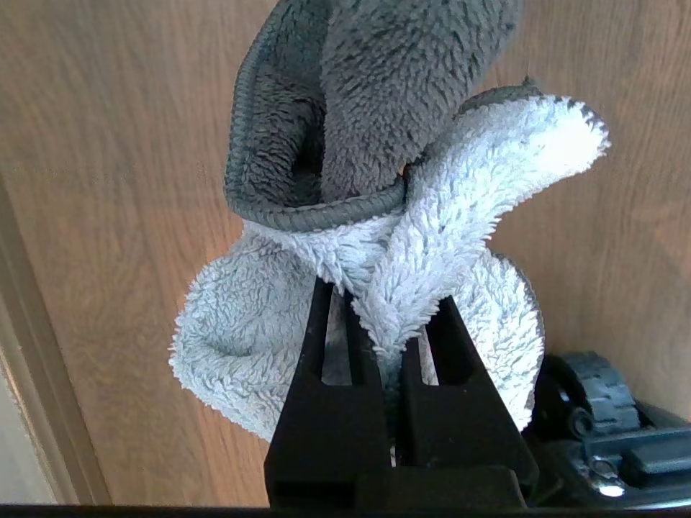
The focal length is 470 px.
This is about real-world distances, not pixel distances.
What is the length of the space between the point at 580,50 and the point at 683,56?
114 millimetres

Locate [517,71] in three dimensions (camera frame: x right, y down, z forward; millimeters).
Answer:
(173, -189, 477)

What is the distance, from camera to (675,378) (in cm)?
65.7

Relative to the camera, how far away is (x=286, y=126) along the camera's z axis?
5.09 inches

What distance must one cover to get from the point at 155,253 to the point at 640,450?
1.661 feet

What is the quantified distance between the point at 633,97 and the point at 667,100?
0.040 meters

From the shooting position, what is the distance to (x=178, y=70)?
433mm

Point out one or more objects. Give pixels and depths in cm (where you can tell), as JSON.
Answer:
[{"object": "cloth", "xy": [378, 238]}, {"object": "floor", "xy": [666, 179], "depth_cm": 54.1}]

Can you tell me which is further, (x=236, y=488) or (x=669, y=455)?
(x=236, y=488)

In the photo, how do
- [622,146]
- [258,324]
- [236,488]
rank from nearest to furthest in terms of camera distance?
[258,324] < [622,146] < [236,488]

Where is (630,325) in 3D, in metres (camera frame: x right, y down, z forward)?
(0.371, 0.087, 0.611)

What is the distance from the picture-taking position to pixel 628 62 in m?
0.489

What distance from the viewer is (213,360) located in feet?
0.430

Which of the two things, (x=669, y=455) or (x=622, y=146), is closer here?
(x=669, y=455)

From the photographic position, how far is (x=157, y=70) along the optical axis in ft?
1.413

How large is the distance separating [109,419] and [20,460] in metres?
0.107

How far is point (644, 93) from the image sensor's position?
0.503 metres

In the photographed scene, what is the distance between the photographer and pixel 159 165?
1.514ft
